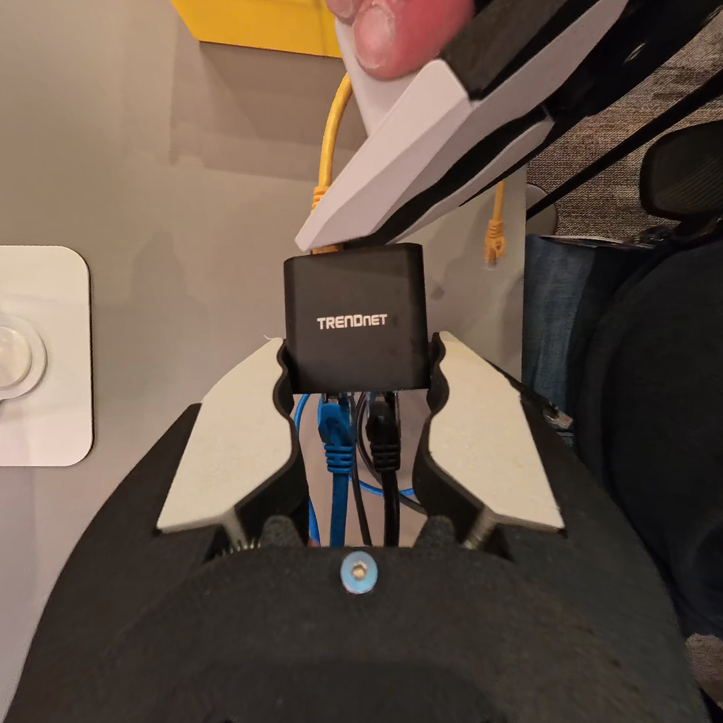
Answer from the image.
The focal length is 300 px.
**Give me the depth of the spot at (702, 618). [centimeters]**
27.5 centimeters

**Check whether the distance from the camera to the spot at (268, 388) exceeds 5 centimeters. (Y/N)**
Y

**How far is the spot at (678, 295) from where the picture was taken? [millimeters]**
236 millimeters

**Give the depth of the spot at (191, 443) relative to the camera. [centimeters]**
7.6 centimeters

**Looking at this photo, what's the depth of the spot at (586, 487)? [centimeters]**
6.6 centimeters

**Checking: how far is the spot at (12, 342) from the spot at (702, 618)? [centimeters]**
71.0 centimeters

